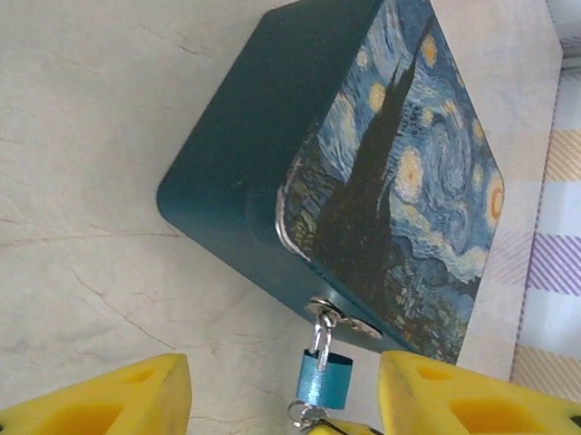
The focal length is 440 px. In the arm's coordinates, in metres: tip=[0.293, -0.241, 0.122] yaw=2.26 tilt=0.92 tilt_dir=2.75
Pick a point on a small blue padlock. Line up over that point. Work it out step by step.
Small blue padlock: pixel (325, 375)
Where the gripper would land: (71, 294)
Gap right in the image ≈ 0.098 m
Gap up in the image ≈ -0.052 m
Image right, in the arm's axes = (cos(yaw), sin(yaw)) = (cos(2.26), sin(2.26)) = (-0.636, 0.772)
Image up, in the arm's axes = (-sin(yaw), cos(yaw)) = (-0.772, -0.636)
Move = gap right × image right + gap up × image up = 0.098 × (-0.636, 0.772) + (-0.052) × (-0.772, -0.636) = (-0.022, 0.109) m
Target = tip + move = (0.293, -0.241) + (-0.022, 0.109) = (0.271, -0.132) m
Length of the move = √((-0.022)² + 0.109²) = 0.111 m
Lined up before moving (within 0.02 m)? 0.111 ≥ 0.02, so no
